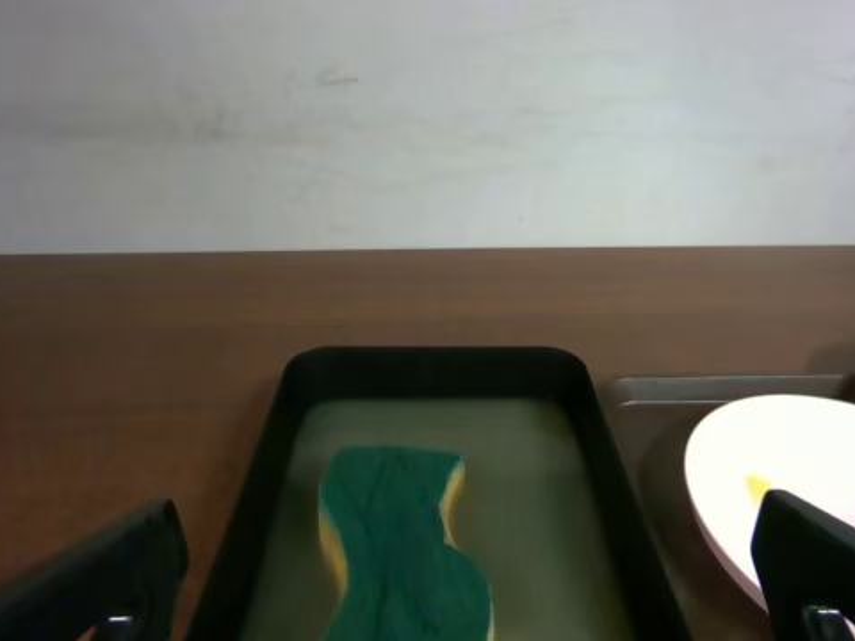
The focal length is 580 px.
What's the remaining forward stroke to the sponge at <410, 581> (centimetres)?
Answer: About 9.8 centimetres, forward only.
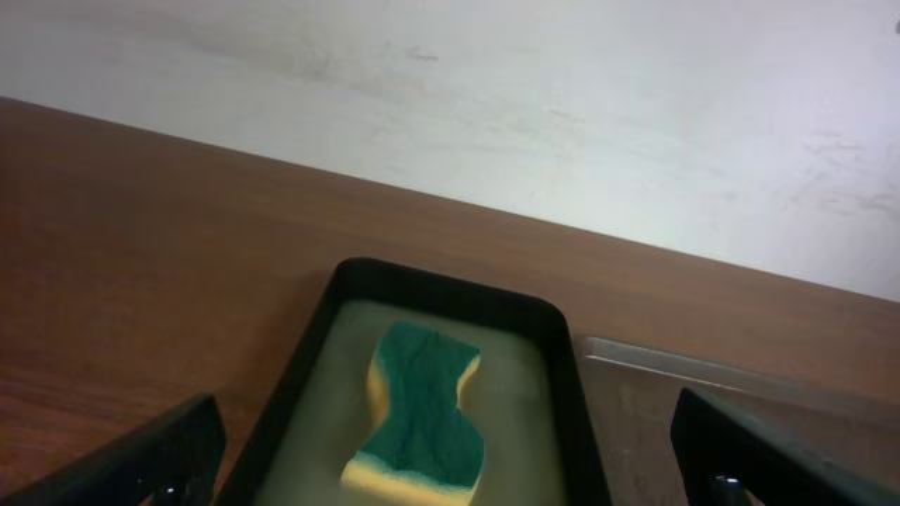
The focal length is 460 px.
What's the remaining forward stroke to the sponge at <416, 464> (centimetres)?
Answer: About 9.5 centimetres, forward only.
